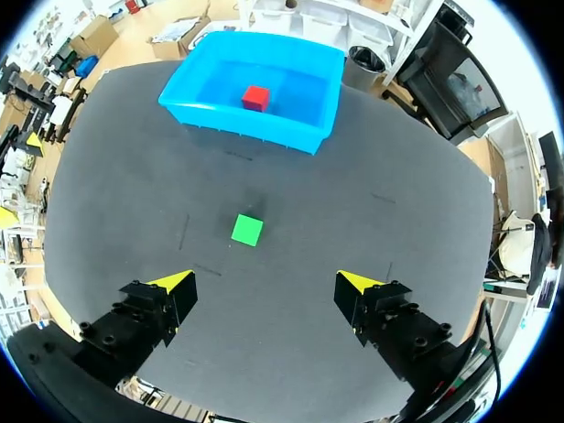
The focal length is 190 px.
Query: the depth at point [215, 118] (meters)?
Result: 0.218m
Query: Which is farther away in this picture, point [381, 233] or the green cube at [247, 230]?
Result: point [381, 233]
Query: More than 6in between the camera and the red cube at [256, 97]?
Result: yep
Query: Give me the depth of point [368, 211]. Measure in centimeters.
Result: 25.1cm
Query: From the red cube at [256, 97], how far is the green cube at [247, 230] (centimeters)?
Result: 17.6cm
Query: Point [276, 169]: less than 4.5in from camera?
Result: nope
